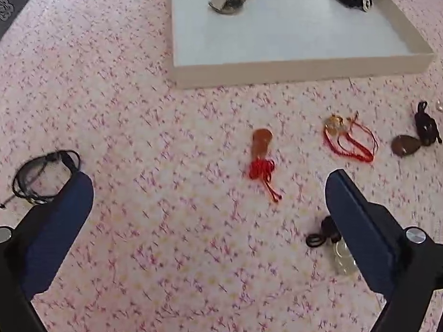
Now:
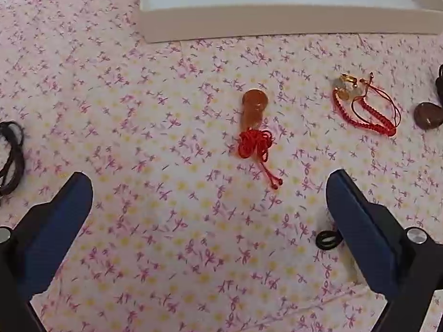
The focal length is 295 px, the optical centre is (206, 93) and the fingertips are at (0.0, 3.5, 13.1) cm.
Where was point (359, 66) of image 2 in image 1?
[347, 106]
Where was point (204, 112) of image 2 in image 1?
[224, 146]
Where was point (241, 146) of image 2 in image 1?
[251, 171]
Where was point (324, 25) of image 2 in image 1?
[320, 73]
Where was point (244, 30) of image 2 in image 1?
[255, 79]
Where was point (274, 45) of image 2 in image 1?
[279, 91]
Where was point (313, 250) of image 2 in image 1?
[304, 248]
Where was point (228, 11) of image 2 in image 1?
[243, 66]
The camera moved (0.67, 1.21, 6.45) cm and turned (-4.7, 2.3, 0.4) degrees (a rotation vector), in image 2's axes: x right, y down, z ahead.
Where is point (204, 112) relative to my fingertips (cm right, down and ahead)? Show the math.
Match in image 1: (224, 146)
Lens distortion: small
Without the rotation = (224, 146) rotated by (4.7, -2.3, -0.4) degrees = (212, 121)
Shift in y = 121 - 112 = 9 px, too small to triangulate
Depth by eye: about 19.7 cm
Right of the camera = (x - centre x) * depth / focal length = (204 - 206) * 19.7 / 295 = -0.1 cm
Down from the camera = (y - centre y) * depth / focal length = (112 - 93) * 19.7 / 295 = 1.3 cm
From the fingertips = (right, down, depth) - fingertips = (-0.1, 1.3, 19.7) - (0.0, 3.5, 13.1) = (-0.1, -2.2, 6.6) cm
Between the fingers? no
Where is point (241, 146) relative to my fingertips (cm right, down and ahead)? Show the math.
Match in image 1: (251, 171)
Lens distortion: small
Without the rotation = (251, 171) rotated by (4.7, -2.3, -0.4) degrees = (239, 145)
Shift in x = 239 - 241 = -2 px, too small to triangulate
Depth by eye: about 17.3 cm
Right of the camera = (x - centre x) * depth / focal length = (241 - 206) * 17.3 / 295 = 2.1 cm
Down from the camera = (y - centre y) * depth / focal length = (146 - 93) * 17.3 / 295 = 3.1 cm
From the fingertips = (right, down, depth) - fingertips = (2.1, 3.1, 17.3) - (0.0, 3.5, 13.1) = (2.1, -0.4, 4.2) cm
Between the fingers? no
